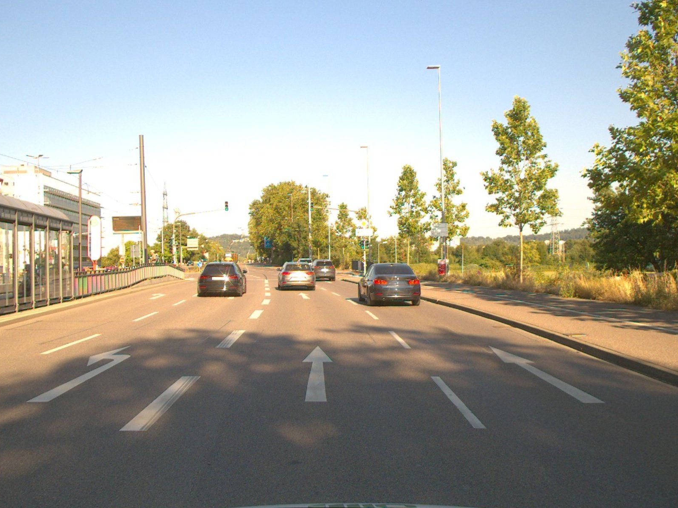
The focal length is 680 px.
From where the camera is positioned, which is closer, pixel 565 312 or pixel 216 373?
pixel 216 373

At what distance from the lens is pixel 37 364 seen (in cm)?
1021

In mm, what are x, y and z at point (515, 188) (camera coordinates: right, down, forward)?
(8047, -2838, 31339)

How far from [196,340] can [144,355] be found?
86.6 inches

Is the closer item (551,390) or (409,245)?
(551,390)

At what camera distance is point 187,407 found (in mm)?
7294

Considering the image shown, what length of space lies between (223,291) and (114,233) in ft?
47.2

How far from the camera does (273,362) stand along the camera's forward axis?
34.3 ft

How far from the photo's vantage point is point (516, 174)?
31010 millimetres

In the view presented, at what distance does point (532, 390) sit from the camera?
8231 millimetres

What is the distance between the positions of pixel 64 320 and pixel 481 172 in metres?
19.6

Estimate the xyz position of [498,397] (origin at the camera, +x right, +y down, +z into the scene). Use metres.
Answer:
(1.81, 1.55, 7.79)

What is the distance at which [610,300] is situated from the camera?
20.0 m

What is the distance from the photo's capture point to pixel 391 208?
5644 cm

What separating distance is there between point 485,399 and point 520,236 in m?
24.5

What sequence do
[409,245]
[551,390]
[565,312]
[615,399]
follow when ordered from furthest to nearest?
[409,245] > [565,312] > [551,390] > [615,399]

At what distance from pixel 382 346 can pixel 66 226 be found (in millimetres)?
15113

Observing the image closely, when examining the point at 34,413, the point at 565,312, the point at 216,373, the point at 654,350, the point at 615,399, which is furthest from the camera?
the point at 565,312

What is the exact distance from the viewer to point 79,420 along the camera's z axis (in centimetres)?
669

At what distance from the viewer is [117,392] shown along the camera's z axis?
7.99 metres

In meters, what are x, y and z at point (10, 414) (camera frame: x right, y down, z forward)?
(-3.32, 1.55, 6.87)

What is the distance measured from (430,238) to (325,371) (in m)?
36.0

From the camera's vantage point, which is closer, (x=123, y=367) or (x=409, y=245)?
(x=123, y=367)
